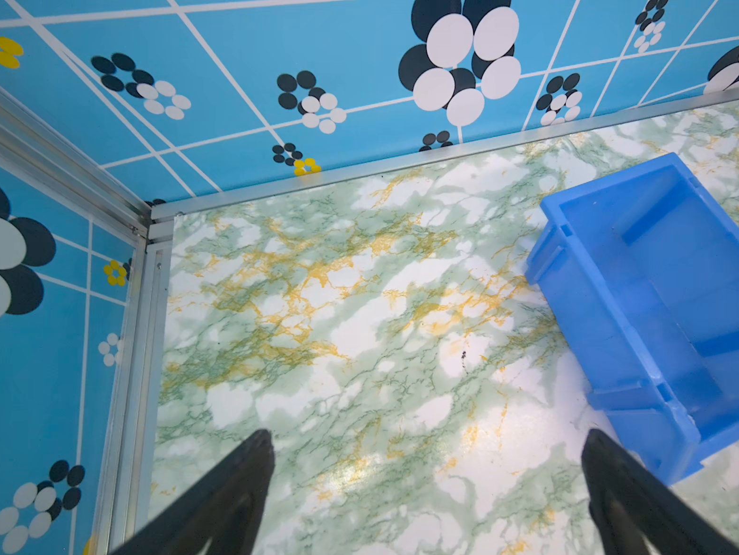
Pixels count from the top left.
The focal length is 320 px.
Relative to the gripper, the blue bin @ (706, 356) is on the right.
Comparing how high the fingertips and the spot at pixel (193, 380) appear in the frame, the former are lower.
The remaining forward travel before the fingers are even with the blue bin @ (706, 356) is 20.2 centimetres.
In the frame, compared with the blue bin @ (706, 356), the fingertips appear lower.
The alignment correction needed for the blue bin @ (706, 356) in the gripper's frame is 31.1 centimetres right and 14.4 centimetres down.
